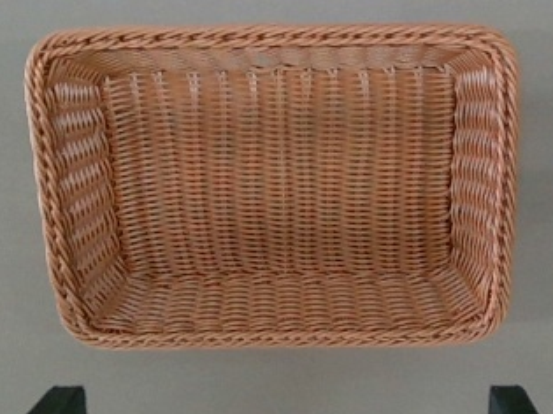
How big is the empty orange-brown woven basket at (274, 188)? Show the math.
Physical size ≈ 34.3 cm
Edges: (37, 189), (516, 183)
Size in the image = √((516 − 37)² + (189 − 183)²) = 479 px
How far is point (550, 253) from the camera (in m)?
0.569
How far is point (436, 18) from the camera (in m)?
0.520
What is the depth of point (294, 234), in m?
0.558
